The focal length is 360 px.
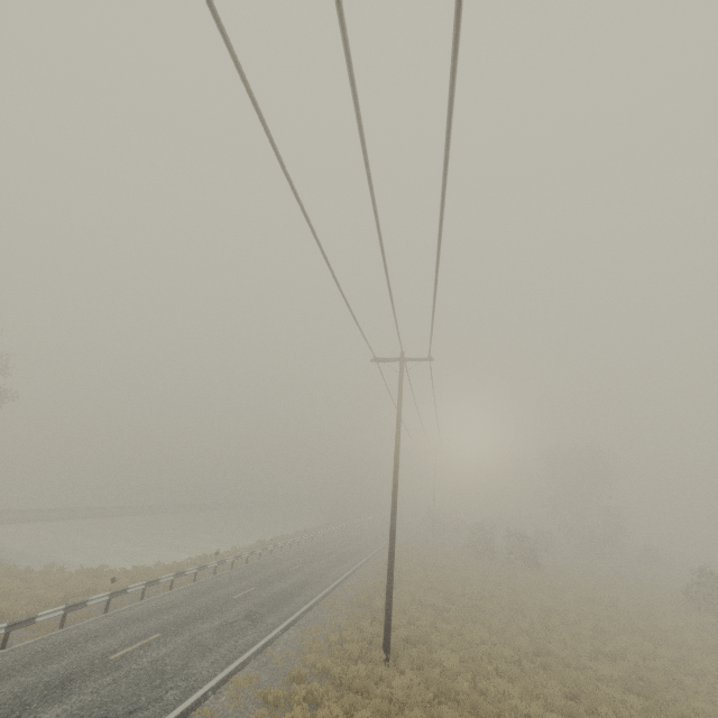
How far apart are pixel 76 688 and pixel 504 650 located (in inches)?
571

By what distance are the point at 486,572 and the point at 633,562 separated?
74.6ft

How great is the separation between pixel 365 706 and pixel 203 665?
5.38 m

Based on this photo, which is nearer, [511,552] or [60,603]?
[60,603]

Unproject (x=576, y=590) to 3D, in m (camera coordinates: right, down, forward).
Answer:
(15.56, 16.61, 25.73)

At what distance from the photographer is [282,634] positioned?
49.4 feet

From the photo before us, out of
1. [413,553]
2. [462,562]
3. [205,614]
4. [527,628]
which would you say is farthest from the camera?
[413,553]

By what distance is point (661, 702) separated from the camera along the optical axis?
12.0 m

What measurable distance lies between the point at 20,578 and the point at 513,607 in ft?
88.4

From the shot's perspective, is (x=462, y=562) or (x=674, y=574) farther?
(x=674, y=574)

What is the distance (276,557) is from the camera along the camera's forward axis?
29.4 m

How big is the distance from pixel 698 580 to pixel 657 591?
156 inches

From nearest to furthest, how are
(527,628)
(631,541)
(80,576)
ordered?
(527,628)
(80,576)
(631,541)

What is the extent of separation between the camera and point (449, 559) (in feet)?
114

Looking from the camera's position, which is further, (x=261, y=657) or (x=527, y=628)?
(x=527, y=628)

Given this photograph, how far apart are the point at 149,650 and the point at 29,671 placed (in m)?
3.18

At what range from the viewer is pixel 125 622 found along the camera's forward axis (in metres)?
14.6

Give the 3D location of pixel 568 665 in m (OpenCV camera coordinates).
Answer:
(8.10, 11.88, 13.90)

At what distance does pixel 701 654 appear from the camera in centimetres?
1648
